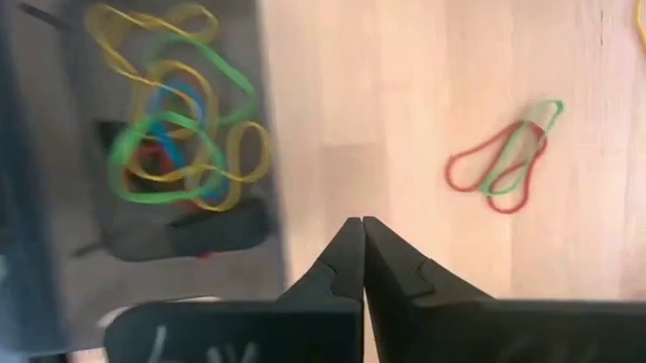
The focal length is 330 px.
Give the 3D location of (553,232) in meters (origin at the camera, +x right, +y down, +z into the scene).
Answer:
(0.178, 0.040, 0.249)

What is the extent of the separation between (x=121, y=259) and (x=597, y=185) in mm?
351

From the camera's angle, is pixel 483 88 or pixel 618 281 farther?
pixel 618 281

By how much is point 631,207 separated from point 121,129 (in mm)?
365

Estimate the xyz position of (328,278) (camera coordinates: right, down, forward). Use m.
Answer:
(0.001, 0.019, 0.065)

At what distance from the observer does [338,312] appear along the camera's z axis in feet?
0.113

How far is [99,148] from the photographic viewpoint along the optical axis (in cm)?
21.1

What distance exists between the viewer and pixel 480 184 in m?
0.238

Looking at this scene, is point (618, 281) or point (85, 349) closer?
point (85, 349)

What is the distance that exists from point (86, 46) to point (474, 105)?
0.253m

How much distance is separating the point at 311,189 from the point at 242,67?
92 mm

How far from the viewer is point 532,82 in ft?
0.753

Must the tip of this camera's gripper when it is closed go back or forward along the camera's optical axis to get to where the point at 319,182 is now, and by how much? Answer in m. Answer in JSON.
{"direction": "forward", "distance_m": 0.118}

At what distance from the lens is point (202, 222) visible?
0.206 meters

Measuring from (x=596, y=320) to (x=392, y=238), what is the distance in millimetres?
54

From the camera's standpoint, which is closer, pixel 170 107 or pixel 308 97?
pixel 170 107

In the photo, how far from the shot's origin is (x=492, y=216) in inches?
9.55

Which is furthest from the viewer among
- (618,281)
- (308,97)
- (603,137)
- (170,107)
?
(618,281)

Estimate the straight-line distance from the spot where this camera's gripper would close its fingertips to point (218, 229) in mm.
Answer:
126

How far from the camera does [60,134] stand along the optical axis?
0.681 ft

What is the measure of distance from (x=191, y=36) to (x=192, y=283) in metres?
0.165

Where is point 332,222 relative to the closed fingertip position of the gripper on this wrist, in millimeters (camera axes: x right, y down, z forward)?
(-3, 11, 124)

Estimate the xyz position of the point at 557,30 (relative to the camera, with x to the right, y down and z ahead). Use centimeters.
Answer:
(16.4, -10.4, 22.5)

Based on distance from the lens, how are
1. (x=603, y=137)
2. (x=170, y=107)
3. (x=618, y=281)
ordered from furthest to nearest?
(x=618, y=281), (x=603, y=137), (x=170, y=107)

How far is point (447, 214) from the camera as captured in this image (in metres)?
0.239

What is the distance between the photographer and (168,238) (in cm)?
22.3

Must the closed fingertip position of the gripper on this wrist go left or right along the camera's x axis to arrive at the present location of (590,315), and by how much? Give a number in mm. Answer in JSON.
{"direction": "right", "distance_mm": 18}
